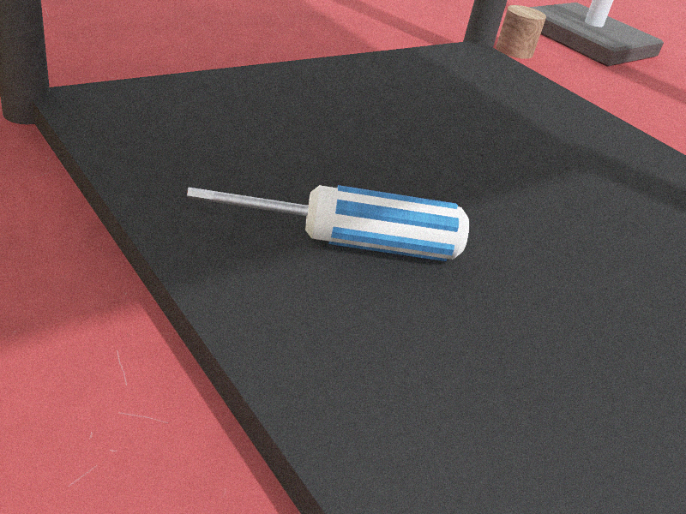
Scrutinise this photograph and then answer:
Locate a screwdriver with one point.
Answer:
[370,219]

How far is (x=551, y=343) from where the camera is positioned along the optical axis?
0.812ft

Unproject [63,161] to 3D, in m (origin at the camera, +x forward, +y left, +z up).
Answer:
(0.305, 0.123, 0.042)

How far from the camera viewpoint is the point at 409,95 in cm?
40.1

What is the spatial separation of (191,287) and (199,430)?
5.3 centimetres

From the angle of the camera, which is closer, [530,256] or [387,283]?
[387,283]

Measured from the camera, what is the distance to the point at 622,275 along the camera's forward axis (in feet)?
0.951

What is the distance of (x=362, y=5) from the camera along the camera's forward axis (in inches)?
21.96

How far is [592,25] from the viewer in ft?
1.860

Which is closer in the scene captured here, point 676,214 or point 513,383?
point 513,383

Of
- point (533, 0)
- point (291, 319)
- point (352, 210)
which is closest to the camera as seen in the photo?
point (291, 319)

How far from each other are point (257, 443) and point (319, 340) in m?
0.041

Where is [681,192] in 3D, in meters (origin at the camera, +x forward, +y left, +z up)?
(0.360, -0.175, 0.033)

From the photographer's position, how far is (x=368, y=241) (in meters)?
0.263

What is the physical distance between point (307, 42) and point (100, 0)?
0.470 ft

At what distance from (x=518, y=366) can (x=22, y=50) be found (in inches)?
9.87

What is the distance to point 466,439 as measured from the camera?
0.207 m

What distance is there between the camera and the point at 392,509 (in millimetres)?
184
